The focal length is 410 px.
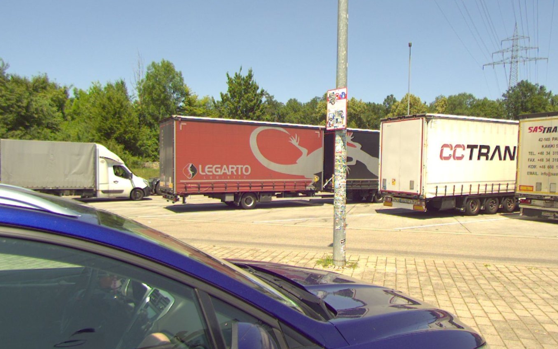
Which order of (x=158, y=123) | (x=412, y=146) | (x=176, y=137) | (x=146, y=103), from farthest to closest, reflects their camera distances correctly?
1. (x=146, y=103)
2. (x=158, y=123)
3. (x=176, y=137)
4. (x=412, y=146)

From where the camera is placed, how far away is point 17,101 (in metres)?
36.2

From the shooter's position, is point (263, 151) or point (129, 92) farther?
point (129, 92)

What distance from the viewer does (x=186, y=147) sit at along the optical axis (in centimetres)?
1764

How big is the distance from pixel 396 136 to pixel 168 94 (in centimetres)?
2982

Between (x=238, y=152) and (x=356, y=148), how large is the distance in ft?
23.4

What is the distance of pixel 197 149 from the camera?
1789 centimetres

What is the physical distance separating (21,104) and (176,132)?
90.0 ft

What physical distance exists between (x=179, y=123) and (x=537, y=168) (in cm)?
1438

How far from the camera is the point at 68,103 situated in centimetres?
4413

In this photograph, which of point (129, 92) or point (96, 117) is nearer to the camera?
point (96, 117)

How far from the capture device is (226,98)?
4401cm

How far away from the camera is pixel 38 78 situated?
4473 cm

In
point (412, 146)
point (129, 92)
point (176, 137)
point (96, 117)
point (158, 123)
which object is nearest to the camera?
point (412, 146)

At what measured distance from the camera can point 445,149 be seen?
53.7 feet

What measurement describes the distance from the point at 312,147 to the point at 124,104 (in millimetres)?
26337

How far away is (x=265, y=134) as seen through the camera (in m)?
19.5

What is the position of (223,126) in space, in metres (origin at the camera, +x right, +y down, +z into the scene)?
(-2.51, -2.07, 18.44)

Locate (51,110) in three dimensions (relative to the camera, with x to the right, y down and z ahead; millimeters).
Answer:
(-22458, -6088, 40772)

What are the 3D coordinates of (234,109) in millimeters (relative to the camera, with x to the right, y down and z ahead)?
(-4842, -6698, 44178)

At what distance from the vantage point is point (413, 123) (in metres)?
16.1

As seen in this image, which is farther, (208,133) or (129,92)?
(129,92)

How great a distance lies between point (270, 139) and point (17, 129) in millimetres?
28097
